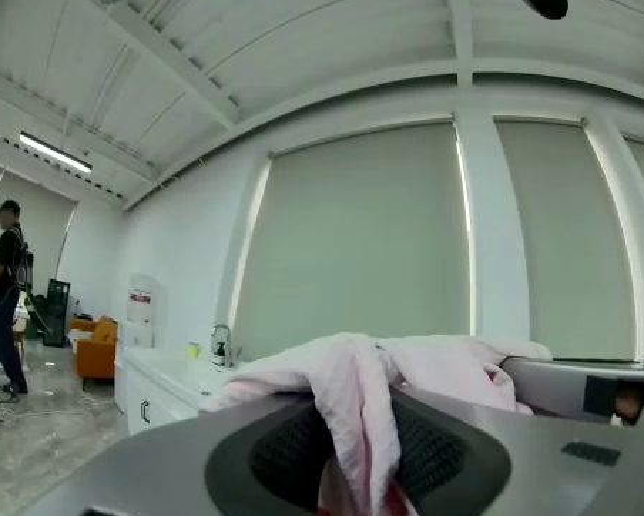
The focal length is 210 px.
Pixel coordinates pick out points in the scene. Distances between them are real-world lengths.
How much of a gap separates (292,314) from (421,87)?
1.801m

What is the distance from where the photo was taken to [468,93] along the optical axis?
105.9 centimetres

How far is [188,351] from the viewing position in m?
1.319

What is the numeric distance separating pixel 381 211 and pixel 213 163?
2006mm

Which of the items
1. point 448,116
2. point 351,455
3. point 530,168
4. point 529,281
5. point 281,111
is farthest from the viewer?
point 281,111

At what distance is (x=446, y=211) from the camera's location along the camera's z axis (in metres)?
1.083

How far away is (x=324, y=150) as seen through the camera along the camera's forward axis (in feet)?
5.553

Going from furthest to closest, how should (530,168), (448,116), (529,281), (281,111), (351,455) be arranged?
1. (281,111)
2. (448,116)
3. (530,168)
4. (529,281)
5. (351,455)

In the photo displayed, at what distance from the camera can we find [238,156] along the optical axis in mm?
2000

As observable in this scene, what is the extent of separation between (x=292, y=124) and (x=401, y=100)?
90.5 centimetres

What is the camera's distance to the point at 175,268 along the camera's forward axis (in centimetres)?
193.3

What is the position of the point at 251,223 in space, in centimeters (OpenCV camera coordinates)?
(-58.7, -29.3, 179.1)

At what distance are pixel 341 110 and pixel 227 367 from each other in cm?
194.3

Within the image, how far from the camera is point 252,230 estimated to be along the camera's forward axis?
1.771 meters

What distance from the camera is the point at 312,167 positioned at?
1.681 meters

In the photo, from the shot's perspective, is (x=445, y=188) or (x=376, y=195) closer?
(x=445, y=188)

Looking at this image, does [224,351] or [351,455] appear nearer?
[351,455]

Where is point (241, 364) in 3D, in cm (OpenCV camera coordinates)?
(-51.0, 63.7, 121.4)

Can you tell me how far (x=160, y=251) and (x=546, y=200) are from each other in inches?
133.83

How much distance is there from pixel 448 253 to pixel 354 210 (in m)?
0.638

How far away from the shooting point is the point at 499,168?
2.865 ft

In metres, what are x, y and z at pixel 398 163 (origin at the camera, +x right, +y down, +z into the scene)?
(0.488, -0.642, 1.330)
